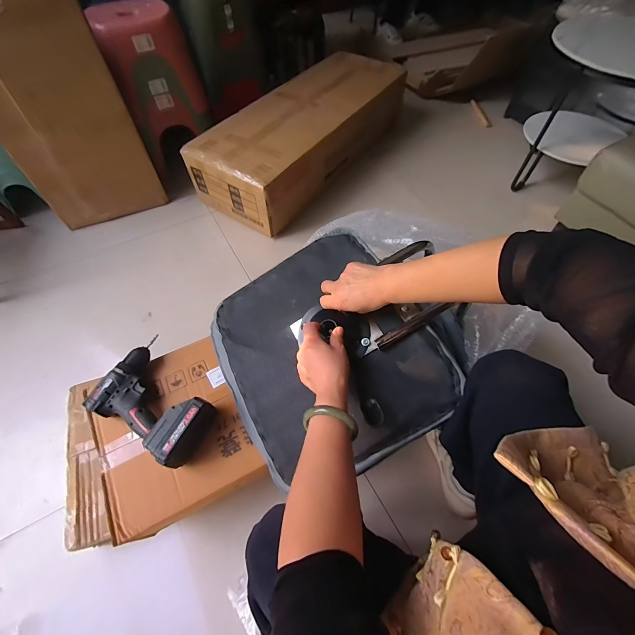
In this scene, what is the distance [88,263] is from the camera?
1.127m

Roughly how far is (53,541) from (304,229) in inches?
45.53

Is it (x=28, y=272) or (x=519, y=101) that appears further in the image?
(x=519, y=101)

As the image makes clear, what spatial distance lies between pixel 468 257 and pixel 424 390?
237mm

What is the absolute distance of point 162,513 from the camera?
0.538m

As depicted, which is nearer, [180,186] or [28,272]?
[28,272]

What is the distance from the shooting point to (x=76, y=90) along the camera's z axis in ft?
3.167

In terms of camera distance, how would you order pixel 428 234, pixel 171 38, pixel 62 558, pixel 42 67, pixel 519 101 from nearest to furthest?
pixel 428 234 < pixel 62 558 < pixel 42 67 < pixel 171 38 < pixel 519 101

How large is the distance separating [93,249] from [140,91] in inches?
23.27

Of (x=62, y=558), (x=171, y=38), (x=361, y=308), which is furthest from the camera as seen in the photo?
(x=171, y=38)

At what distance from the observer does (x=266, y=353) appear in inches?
22.88

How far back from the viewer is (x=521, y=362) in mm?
439

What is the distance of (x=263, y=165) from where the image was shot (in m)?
1.054

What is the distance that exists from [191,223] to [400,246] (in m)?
0.924

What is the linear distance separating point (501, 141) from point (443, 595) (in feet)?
6.415

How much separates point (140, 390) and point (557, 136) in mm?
2032

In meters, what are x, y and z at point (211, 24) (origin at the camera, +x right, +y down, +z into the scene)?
(-0.431, -1.187, 1.275)

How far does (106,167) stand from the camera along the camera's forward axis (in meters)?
1.123

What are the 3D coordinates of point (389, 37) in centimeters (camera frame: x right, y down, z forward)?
(48.3, -187.5, 210.6)

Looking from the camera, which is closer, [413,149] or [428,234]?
[428,234]

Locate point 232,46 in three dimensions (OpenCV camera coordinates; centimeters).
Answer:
(-36.7, -116.2, 135.0)

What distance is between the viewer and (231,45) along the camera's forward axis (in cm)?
134.7

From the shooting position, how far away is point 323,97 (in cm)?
129.1
